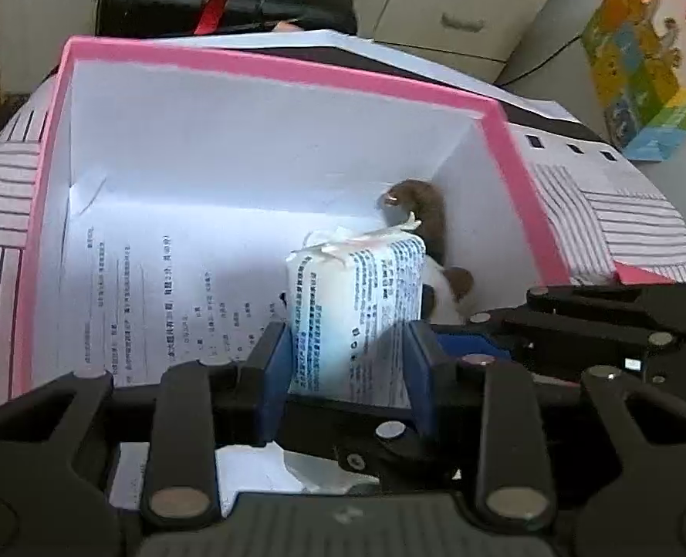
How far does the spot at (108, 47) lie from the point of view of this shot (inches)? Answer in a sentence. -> The estimated depth of the spot at (108, 47) from the camera is 7.9 inches.
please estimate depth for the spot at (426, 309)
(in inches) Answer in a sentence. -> The estimated depth of the spot at (426, 309) from the camera is 9.5 inches.
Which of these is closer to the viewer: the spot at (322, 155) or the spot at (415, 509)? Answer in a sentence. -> Out of the spot at (322, 155) and the spot at (415, 509), closest to the camera is the spot at (415, 509).
